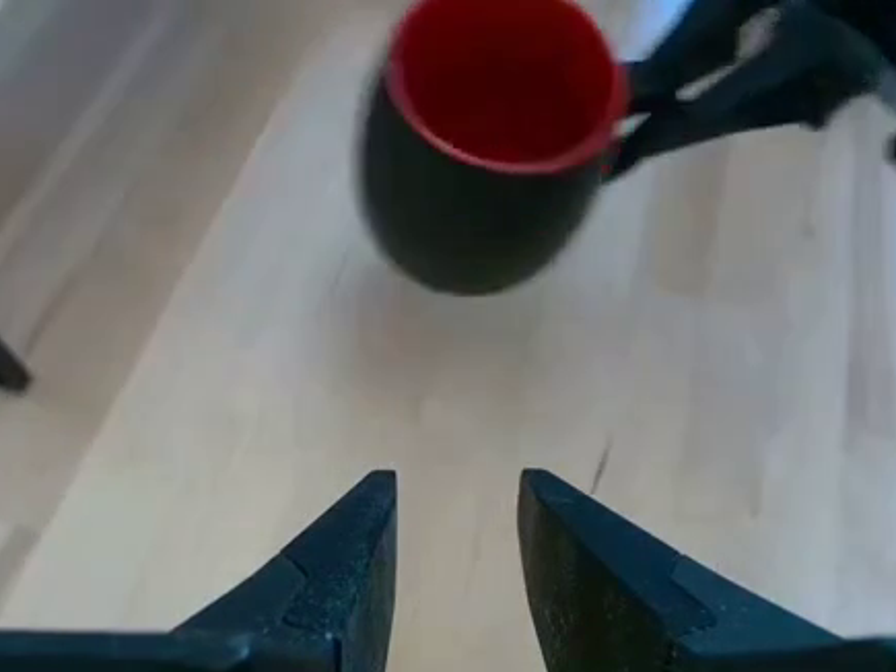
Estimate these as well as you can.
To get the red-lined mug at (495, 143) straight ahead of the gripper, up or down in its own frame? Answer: up
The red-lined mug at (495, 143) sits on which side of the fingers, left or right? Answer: right
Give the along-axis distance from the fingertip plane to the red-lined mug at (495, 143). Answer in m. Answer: 0.209
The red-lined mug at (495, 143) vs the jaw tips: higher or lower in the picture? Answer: higher
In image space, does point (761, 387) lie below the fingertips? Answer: no
